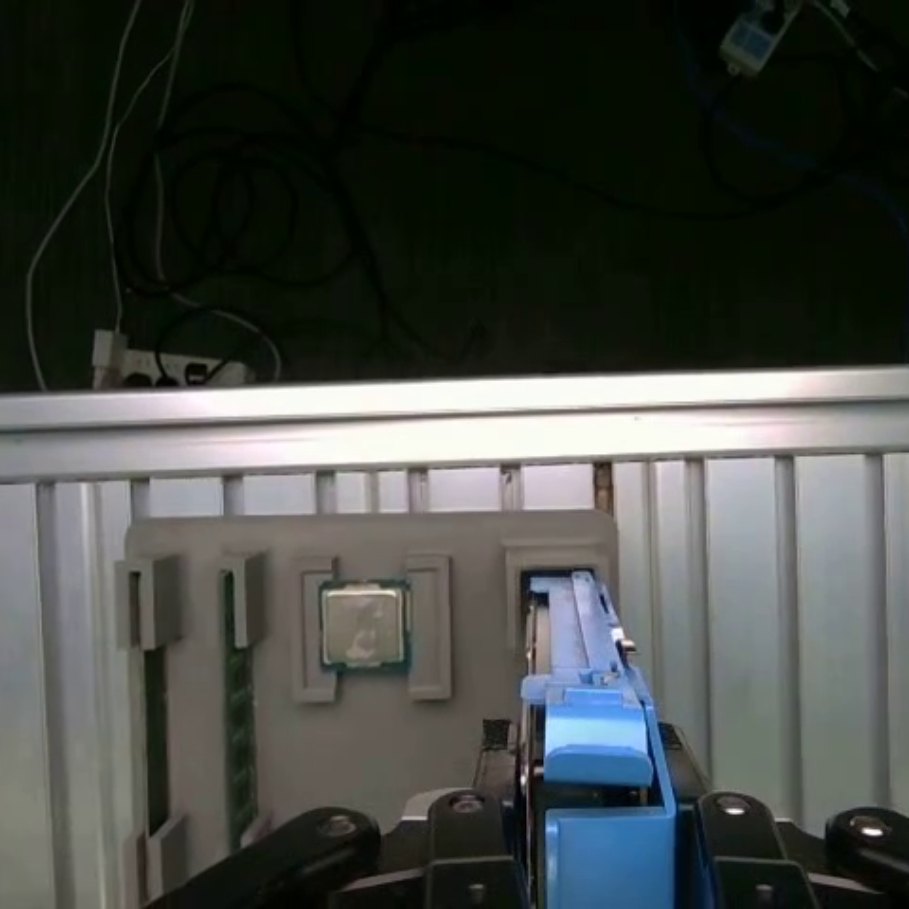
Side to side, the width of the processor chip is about 3.3 cm.
